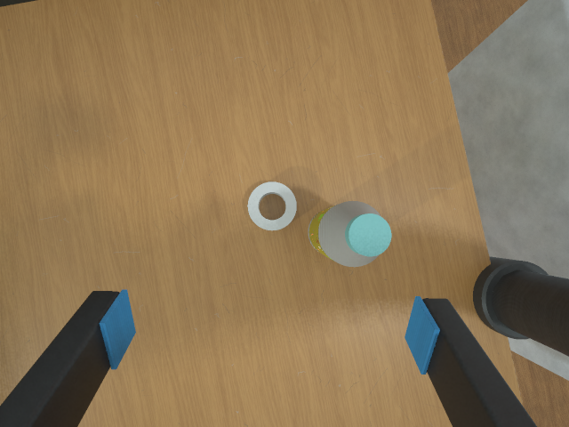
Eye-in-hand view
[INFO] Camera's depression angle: 87°
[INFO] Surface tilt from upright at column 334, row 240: 25°
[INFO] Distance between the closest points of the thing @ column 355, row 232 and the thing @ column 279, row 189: 0.8 inches
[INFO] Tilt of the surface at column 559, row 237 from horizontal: 90°
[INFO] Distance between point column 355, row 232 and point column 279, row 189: 6.4 inches
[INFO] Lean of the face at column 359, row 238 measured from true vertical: 90°
